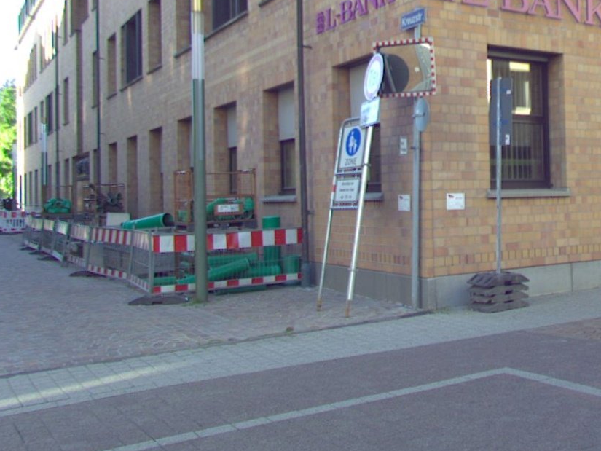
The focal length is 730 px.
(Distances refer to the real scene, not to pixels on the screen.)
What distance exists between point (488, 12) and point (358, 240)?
12.0 feet

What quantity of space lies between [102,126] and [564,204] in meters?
21.7

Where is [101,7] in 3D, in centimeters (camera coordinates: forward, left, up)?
(2844, 726, 793)

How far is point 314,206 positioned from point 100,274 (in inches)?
198

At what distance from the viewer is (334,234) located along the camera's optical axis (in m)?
11.8

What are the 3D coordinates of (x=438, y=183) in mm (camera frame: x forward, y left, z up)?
(9418, -1810, 533)

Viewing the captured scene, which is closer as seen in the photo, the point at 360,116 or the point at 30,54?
the point at 360,116

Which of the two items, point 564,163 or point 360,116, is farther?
point 360,116

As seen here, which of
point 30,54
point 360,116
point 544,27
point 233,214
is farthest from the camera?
point 30,54

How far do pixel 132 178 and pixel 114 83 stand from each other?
15.0ft

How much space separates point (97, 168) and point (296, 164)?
56.8 ft

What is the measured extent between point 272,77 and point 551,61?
5.46 metres

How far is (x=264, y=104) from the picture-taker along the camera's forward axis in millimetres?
14458

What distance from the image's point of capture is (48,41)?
42.8 meters

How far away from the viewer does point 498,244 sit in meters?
9.88

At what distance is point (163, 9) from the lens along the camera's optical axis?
2080 cm

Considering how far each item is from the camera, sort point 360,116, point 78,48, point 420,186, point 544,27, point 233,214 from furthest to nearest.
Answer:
point 78,48, point 233,214, point 360,116, point 544,27, point 420,186

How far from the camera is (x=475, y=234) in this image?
381 inches

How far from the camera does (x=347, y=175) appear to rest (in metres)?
11.8

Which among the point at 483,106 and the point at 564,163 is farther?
the point at 564,163

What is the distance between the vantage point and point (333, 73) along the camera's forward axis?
38.4 ft

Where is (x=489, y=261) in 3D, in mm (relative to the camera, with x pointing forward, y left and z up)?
(9791, -2583, -506)

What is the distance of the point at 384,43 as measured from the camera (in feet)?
30.3
